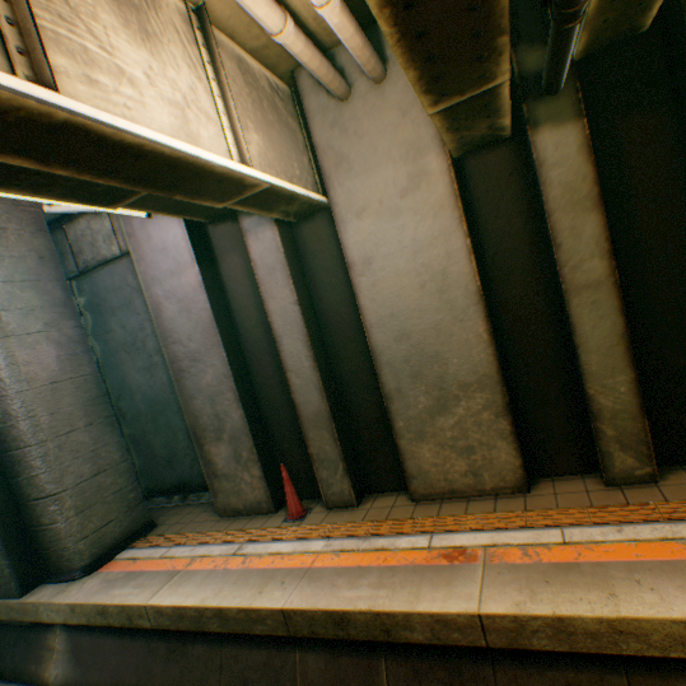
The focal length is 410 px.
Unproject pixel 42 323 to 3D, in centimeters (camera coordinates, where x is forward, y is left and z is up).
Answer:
(658, 462, 28)

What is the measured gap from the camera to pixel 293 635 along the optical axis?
13.9ft

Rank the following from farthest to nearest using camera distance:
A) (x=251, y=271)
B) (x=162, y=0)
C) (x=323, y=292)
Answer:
(x=251, y=271) → (x=323, y=292) → (x=162, y=0)

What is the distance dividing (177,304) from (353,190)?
3.26 metres

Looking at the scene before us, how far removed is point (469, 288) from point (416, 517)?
9.53ft

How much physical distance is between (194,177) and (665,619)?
4.95 m

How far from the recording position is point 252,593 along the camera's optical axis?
4.50 metres

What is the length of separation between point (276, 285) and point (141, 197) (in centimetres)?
185

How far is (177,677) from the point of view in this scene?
186 inches

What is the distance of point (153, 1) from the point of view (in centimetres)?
342

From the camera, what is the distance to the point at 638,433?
428cm

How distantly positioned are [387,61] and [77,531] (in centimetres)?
768

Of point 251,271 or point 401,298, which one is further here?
point 251,271

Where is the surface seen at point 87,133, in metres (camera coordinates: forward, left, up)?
(2.53, 1.49, 1.23)

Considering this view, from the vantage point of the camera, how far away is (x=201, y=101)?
368 cm

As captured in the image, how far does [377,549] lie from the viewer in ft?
15.2

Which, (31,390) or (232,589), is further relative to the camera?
(31,390)

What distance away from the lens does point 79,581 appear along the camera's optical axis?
6.09m

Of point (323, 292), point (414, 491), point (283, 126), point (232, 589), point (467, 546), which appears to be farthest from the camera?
point (323, 292)

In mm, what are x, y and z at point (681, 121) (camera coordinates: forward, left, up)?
(4036, -3433, 2235)

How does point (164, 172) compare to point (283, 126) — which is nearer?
point (164, 172)

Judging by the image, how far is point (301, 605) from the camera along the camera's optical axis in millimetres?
4067

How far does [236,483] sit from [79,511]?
2323mm
